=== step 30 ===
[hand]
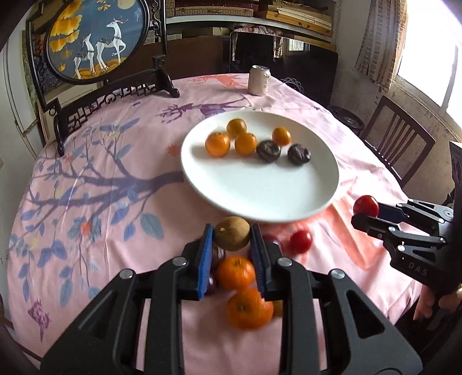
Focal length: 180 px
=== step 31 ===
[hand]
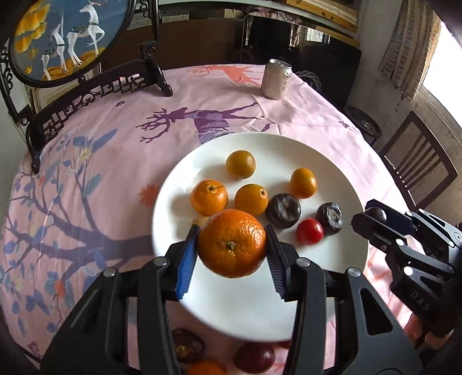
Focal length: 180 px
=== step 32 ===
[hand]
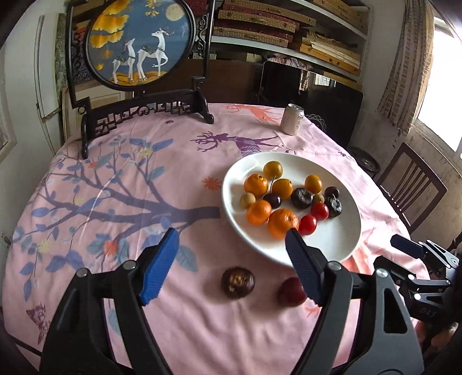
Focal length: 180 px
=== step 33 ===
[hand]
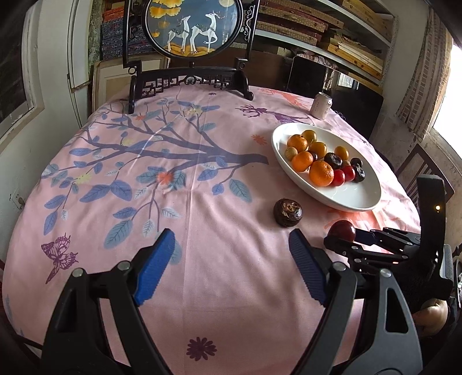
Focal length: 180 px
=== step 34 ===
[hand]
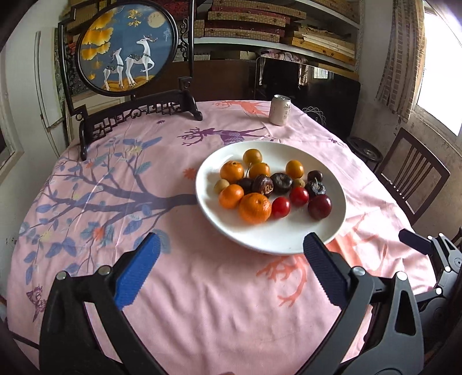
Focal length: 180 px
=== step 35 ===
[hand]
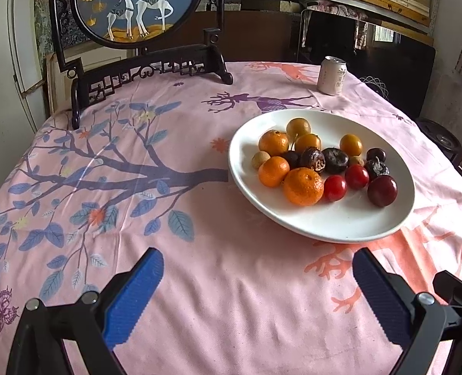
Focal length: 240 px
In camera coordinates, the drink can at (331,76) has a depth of 47 cm.
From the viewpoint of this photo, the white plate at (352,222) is 24 cm away.
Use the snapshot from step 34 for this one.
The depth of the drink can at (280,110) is 49 cm.
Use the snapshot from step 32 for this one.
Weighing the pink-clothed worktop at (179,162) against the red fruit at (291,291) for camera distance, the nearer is the red fruit.
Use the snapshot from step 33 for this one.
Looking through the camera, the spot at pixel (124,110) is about 39 cm away.
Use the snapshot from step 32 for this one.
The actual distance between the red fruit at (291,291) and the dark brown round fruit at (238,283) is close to 6 cm.
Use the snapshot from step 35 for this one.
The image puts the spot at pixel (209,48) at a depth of 51 cm.
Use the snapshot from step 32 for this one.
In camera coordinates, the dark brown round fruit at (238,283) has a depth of 18 cm.
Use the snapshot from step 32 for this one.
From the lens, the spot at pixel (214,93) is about 107 cm away.
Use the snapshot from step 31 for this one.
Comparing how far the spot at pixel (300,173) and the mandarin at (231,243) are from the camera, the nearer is the mandarin at (231,243).
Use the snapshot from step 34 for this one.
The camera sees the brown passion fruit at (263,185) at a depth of 26 cm.
